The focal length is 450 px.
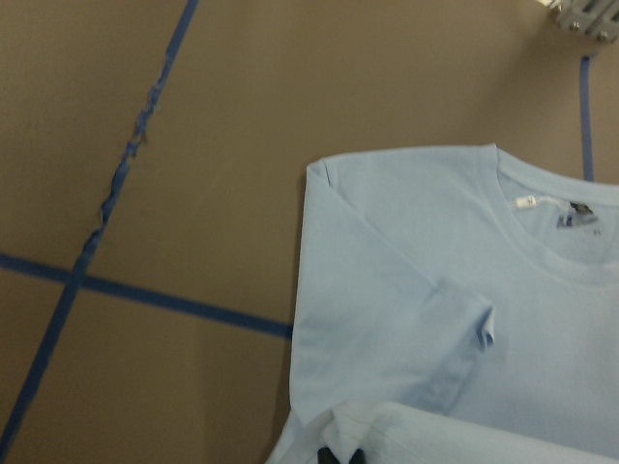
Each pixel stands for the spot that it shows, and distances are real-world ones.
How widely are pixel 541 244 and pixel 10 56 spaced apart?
47.6 cm

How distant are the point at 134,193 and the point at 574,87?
43.5 cm

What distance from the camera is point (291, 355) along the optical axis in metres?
0.315

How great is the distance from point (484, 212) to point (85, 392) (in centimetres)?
33.3

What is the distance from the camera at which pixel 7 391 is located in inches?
11.24

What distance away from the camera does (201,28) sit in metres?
0.415

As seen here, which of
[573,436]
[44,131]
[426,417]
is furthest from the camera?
[44,131]

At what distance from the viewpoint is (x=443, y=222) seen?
0.376 m

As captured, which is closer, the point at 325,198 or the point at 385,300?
the point at 385,300

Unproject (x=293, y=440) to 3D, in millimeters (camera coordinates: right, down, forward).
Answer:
(-11, 133, 291)

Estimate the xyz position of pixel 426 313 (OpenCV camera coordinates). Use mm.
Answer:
(88, 60, 343)

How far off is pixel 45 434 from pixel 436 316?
277 millimetres

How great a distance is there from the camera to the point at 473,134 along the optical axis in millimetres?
416

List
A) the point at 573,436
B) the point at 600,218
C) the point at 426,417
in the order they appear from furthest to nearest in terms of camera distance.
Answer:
1. the point at 600,218
2. the point at 573,436
3. the point at 426,417

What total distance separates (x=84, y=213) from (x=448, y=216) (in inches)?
11.33

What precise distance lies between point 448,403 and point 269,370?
0.130 meters

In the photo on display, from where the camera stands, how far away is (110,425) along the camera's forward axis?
287mm

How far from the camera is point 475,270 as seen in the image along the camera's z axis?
36.3 cm

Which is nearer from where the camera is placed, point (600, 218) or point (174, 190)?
point (174, 190)

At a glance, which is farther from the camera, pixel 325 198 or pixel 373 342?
pixel 325 198

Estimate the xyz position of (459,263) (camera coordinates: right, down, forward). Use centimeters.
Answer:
(12.1, 2.3, 36.4)

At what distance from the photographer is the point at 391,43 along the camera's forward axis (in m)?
0.442

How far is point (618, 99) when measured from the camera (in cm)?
45.9
